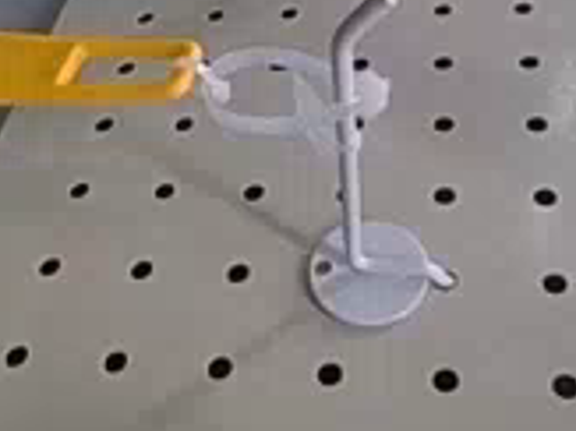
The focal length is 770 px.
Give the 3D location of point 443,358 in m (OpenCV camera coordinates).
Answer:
(0.039, 0.036, 0.198)

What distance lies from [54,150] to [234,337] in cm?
10.0

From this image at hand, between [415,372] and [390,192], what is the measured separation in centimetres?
5.8

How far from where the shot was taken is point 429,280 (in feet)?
0.688

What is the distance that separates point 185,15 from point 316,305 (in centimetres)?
14.2

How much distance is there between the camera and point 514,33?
26.5 cm

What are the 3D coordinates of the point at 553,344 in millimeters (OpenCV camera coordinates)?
(67, 32, 196)

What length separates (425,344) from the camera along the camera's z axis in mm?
201

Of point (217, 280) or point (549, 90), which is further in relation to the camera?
point (549, 90)

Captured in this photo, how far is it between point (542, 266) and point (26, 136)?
0.176 meters

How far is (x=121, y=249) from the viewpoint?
23.2 cm

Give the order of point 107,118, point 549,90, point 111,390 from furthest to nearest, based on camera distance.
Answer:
point 107,118
point 549,90
point 111,390

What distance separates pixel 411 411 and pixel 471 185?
2.86 inches

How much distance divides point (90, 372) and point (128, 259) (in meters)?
0.036

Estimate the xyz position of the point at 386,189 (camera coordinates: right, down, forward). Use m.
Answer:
(0.030, -0.008, 0.232)

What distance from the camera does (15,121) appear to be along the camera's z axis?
0.273 metres

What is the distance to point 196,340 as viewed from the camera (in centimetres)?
21.0

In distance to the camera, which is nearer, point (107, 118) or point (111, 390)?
point (111, 390)

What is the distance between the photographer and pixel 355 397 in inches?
7.68

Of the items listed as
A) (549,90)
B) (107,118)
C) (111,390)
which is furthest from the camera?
(107,118)

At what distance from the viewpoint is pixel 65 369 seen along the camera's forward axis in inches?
8.28

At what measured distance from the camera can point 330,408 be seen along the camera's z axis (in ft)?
0.637
